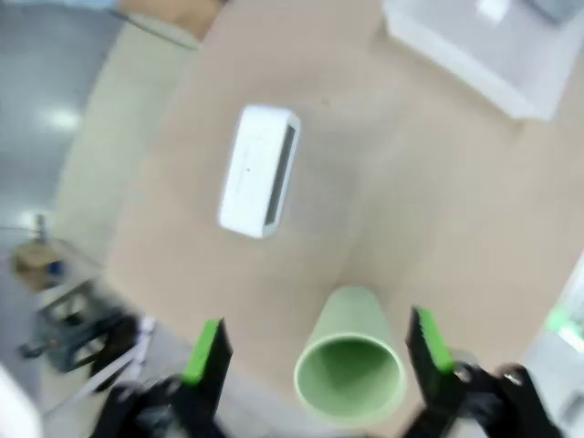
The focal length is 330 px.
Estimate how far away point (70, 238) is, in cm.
152.4
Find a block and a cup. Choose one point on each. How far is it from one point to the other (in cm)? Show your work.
Block: pixel (260, 172), depth ≈ 32.4 cm
Cup: pixel (351, 370), depth ≈ 31.3 cm
Offset in the image plane ≈ 22.2 cm
Depth offset = 32.4 − 31.3 = 1.1 cm
Straight-line distance = √(offset in the image plane² + depth offset²) = √(22.2² + 1.1²) = 22.2 cm
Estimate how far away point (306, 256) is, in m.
0.40
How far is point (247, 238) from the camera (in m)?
0.41
